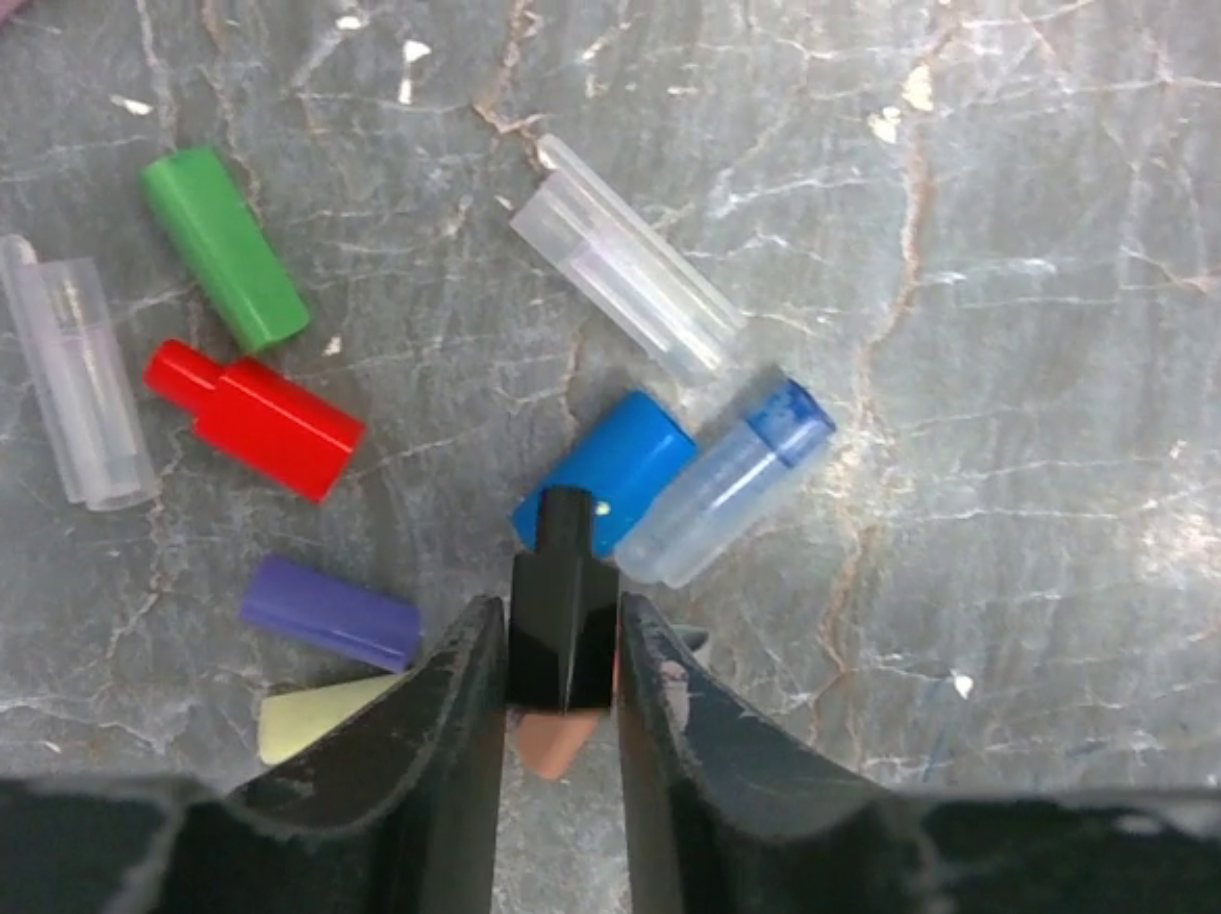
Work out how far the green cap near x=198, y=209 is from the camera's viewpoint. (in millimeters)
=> Roughly 131 mm from the viewpoint.
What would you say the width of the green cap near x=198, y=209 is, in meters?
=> Just about 0.011 m.
